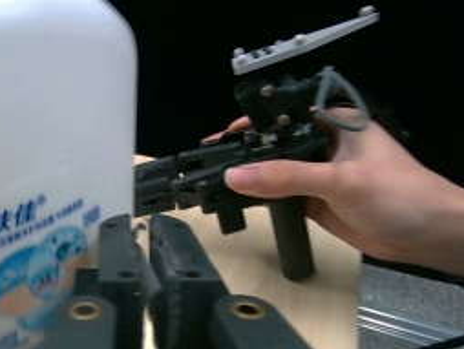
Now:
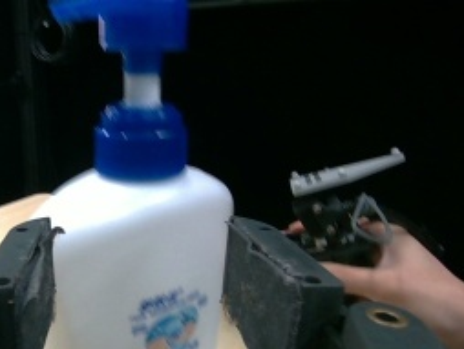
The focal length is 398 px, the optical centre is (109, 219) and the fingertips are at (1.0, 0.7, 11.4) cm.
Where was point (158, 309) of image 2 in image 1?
out of view
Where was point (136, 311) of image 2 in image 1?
out of view
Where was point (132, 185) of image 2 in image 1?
out of view
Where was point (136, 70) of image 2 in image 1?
out of view
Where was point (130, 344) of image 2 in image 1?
out of view
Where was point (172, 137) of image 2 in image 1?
out of view
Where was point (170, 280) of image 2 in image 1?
[18, 186]
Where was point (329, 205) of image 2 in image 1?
[282, 86]
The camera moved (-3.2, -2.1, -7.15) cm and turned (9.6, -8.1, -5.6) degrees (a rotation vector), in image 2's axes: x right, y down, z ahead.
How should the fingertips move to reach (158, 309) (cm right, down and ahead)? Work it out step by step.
Match in image 1: out of view, so can't triangulate
Estimated depth ≈ 16.4 cm
Right of the camera = (x - centre x) × depth / focal length = (158 - 109) × 16.4 / 398 = 2.0 cm
Down from the camera = (y - centre y) × depth / focal length = (309 - 219) × 16.4 / 398 = 3.7 cm
Offset = (right, down, depth) - fingertips = (2.0, 3.7, 16.4) - (1.0, 0.7, 11.4) = (1.0, 3.0, 5.0) cm
Would the fingertips close on that exact spot? no
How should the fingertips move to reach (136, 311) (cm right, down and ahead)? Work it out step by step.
Match in image 1: out of view, so can't triangulate
Estimated depth ≈ 16.0 cm
Right of the camera = (x - centre x) × depth / focal length = (136 - 109) × 16.0 / 398 = 1.1 cm
Down from the camera = (y - centre y) × depth / focal length = (311 - 219) × 16.0 / 398 = 3.7 cm
Offset = (right, down, depth) - fingertips = (1.1, 3.7, 16.0) - (1.0, 0.7, 11.4) = (0.1, 3.0, 4.6) cm
Would the fingertips close on that exact spot? no
